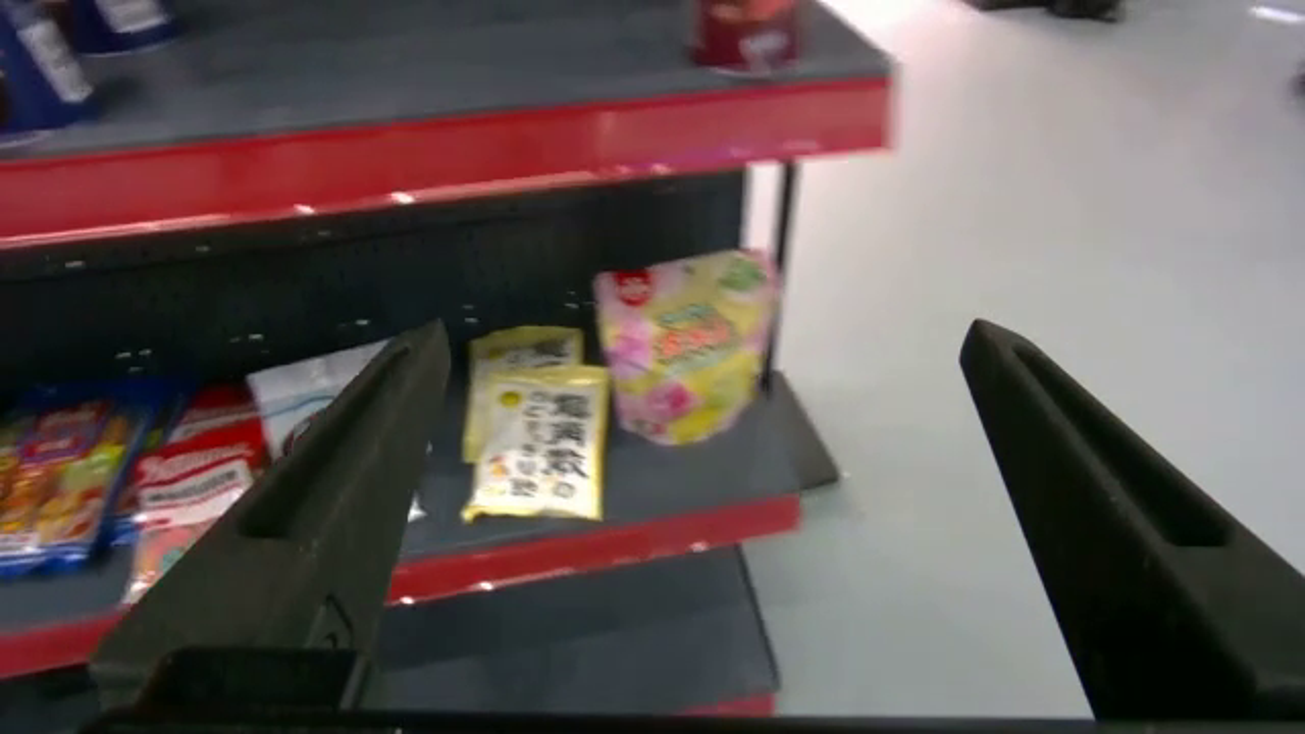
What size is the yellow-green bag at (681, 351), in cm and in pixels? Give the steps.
Real span: about 16.2 cm
Opposite edges: (608, 366), (767, 335)
Apparent span = sqrt((767 - 608)^2 + (366 - 335)^2) = 162 px
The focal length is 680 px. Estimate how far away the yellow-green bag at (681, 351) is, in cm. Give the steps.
Depth = focal length * real span / apparent span = 680 * 16.2 / 162 = 68.0 cm
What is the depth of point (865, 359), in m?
1.660
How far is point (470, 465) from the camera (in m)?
0.710
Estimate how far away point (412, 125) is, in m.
0.343
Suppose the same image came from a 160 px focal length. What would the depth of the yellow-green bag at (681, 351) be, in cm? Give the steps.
Depth = focal length * real span / apparent span = 160 * 16.2 / 162 = 16.0 cm
